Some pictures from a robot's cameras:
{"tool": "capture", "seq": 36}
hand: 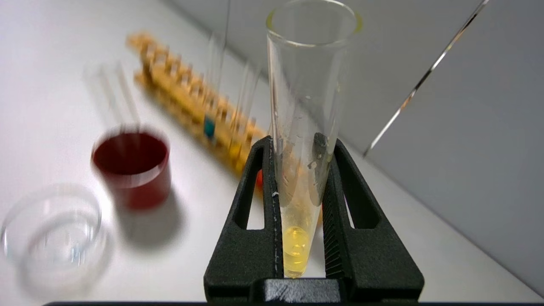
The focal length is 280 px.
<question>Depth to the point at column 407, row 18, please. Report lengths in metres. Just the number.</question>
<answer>0.362</answer>
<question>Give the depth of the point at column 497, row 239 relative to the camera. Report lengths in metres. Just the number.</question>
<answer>0.437</answer>
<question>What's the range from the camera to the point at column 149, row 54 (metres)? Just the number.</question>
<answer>0.422</answer>
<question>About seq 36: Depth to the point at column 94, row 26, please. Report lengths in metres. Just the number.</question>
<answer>0.563</answer>
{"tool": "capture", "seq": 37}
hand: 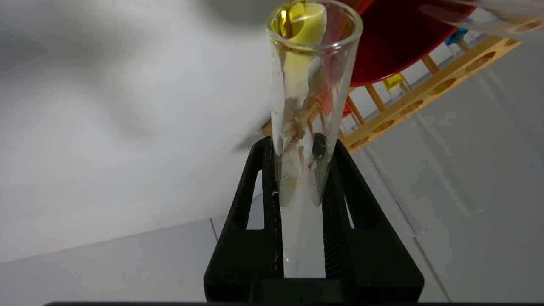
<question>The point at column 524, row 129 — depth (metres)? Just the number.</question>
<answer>0.351</answer>
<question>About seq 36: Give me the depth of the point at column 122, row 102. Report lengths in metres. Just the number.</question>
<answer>0.464</answer>
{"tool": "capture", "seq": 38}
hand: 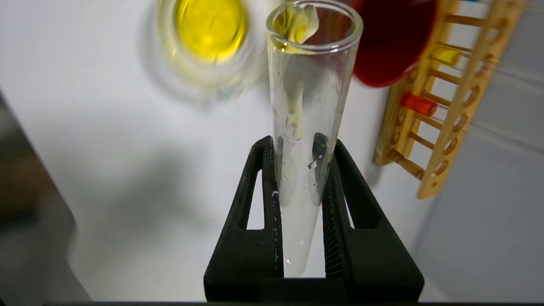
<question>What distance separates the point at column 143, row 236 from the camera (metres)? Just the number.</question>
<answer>0.274</answer>
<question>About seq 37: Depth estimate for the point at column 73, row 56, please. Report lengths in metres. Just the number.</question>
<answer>0.172</answer>
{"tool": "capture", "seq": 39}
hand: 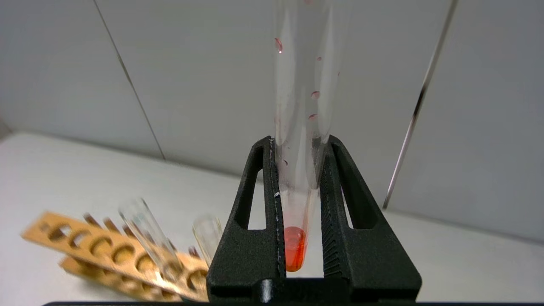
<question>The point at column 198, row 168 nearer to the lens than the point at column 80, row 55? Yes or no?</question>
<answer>no</answer>
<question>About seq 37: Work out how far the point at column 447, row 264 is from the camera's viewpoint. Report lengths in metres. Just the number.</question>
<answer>0.412</answer>
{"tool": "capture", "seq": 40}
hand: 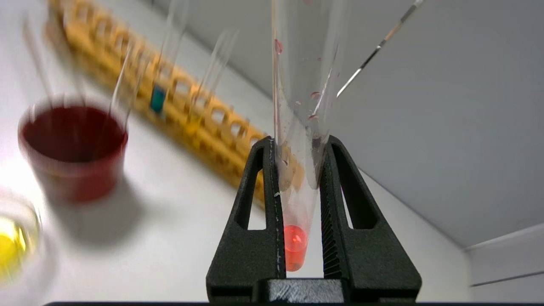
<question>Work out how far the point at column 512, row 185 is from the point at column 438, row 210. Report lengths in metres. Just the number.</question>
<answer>0.128</answer>
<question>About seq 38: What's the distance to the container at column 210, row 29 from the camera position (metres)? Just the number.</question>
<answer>0.212</answer>
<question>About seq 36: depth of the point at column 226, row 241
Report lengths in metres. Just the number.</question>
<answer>0.088</answer>
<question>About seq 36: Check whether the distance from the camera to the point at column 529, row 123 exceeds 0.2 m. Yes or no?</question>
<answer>yes</answer>
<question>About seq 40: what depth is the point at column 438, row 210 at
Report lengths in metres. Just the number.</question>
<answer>0.538</answer>
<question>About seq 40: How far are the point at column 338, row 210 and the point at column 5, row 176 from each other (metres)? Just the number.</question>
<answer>0.349</answer>
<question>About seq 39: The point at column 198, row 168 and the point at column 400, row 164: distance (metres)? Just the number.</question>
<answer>0.334</answer>
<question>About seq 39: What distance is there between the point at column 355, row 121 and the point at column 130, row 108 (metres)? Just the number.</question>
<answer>0.357</answer>
